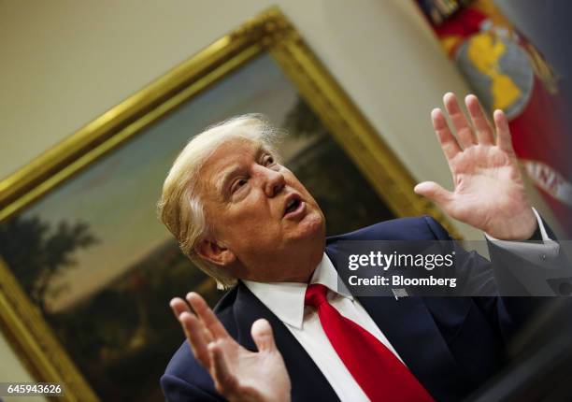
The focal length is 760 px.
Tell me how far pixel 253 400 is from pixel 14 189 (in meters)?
1.25

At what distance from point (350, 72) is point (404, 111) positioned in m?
0.26

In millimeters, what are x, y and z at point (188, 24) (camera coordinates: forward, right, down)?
(2729, -349, -629)

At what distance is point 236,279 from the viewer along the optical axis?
1.65 metres

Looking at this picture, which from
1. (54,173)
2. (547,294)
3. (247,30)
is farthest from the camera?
(247,30)

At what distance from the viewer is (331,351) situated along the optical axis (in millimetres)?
1535

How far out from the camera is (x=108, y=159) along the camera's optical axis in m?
2.48

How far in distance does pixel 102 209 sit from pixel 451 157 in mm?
1327

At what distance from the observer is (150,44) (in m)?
2.60

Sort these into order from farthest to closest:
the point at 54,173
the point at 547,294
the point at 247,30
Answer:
1. the point at 247,30
2. the point at 54,173
3. the point at 547,294

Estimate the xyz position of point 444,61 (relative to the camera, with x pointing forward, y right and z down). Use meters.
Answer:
(3.09, 0.64, -0.57)

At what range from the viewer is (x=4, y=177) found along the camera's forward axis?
216cm

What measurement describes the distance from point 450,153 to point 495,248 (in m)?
0.21

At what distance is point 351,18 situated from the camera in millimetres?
2988

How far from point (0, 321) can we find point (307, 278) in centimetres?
100

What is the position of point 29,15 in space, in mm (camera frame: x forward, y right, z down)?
(2436, -818, -592)

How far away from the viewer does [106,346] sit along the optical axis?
242cm

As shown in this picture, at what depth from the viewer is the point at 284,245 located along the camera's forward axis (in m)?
1.55

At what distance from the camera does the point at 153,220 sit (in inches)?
94.0

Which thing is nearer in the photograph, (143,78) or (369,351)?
(369,351)

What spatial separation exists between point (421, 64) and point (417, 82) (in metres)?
0.10

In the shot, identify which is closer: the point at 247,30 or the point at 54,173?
the point at 54,173

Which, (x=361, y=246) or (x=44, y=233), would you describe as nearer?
(x=361, y=246)
